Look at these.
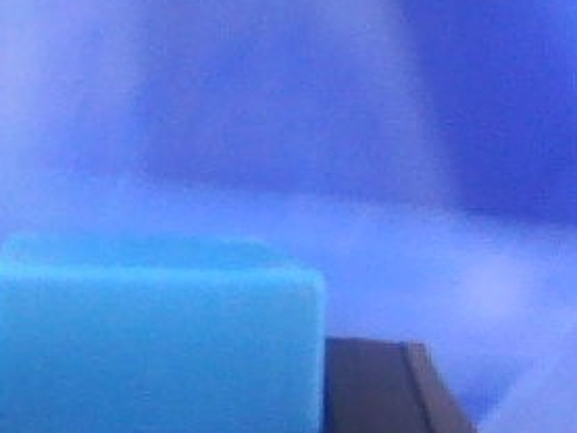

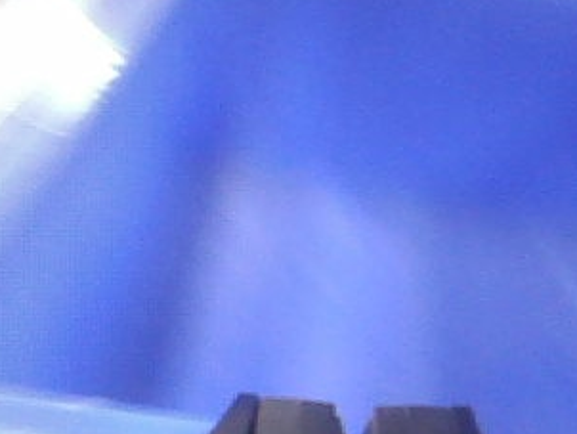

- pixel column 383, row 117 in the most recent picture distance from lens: 0.66m
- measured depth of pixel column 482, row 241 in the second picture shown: 0.67m
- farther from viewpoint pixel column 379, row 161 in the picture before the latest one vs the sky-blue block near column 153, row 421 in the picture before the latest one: pixel column 379, row 161 in the picture before the latest one
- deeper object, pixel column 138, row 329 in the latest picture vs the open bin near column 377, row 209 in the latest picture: the open bin near column 377, row 209 in the latest picture
